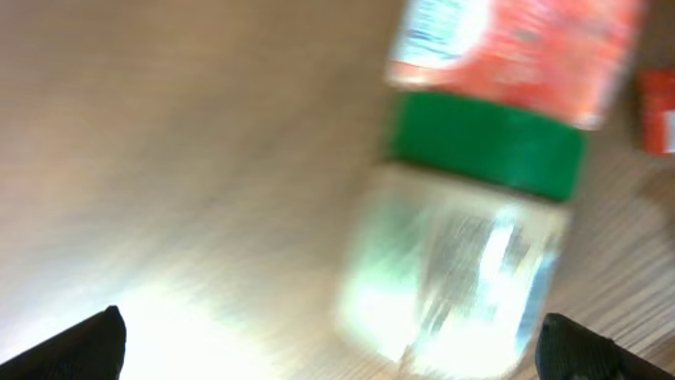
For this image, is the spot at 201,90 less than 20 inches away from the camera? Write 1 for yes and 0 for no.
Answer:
1
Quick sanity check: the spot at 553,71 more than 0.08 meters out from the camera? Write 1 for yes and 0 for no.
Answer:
1
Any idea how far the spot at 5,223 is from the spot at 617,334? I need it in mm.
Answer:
317 millimeters.
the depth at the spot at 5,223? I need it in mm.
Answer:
241 millimeters.
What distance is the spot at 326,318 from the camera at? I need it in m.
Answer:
0.206 meters.
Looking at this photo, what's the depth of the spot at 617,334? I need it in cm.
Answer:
18.1 centimeters.
